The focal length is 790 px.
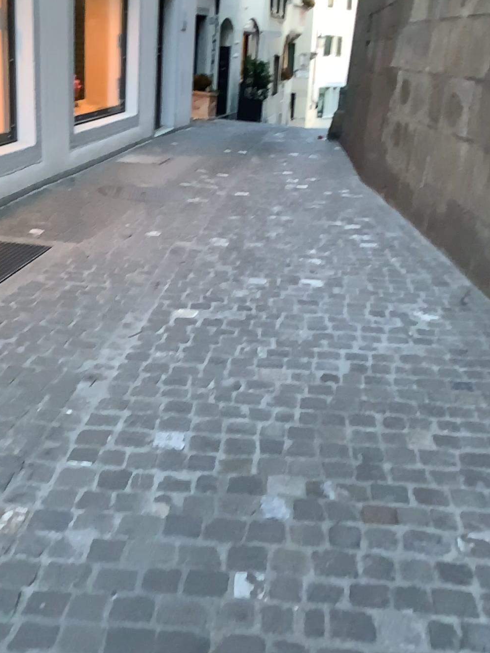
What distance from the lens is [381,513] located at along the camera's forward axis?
2110 mm

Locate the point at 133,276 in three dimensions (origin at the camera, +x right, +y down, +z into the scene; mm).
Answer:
(-564, -251, 3953)

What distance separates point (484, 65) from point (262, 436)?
2.89m

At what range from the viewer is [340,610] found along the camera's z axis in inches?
69.3

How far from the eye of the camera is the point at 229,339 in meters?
3.21

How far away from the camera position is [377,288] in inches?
154

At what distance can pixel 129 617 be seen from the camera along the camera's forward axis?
1.72 m

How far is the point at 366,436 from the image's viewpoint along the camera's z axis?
8.24 feet

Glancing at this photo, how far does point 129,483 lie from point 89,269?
203cm

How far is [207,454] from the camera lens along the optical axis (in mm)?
2375

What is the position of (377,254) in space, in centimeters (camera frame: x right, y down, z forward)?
(76, -41, 454)

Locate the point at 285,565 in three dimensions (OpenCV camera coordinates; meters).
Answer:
(0.09, 0.57, 1.89)

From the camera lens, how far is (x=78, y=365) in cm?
293

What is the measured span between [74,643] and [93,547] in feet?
1.06

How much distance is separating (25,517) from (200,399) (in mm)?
833

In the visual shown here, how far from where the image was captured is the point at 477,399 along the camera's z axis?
110 inches
